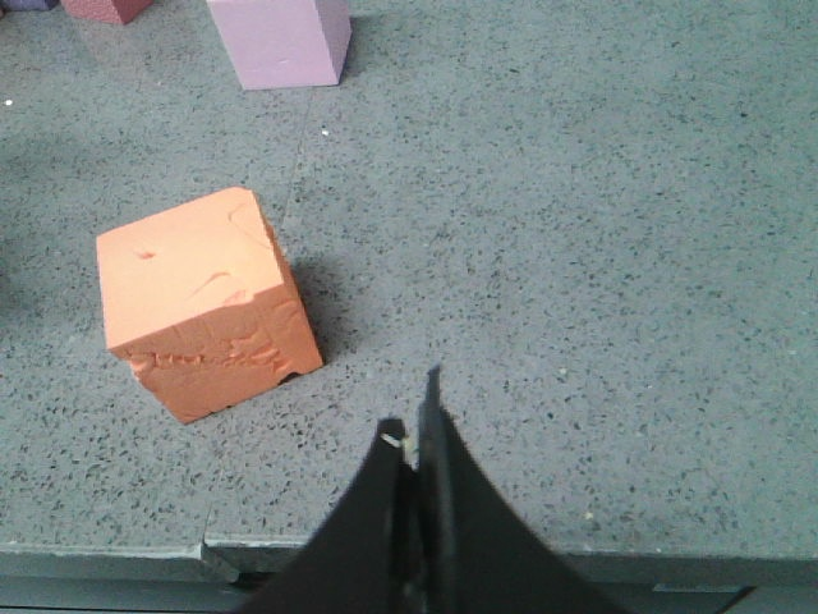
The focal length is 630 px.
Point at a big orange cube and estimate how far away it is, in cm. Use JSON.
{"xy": [206, 319], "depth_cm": 22.2}
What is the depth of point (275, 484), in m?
0.24
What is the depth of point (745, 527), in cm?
21.0
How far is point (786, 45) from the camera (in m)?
0.36
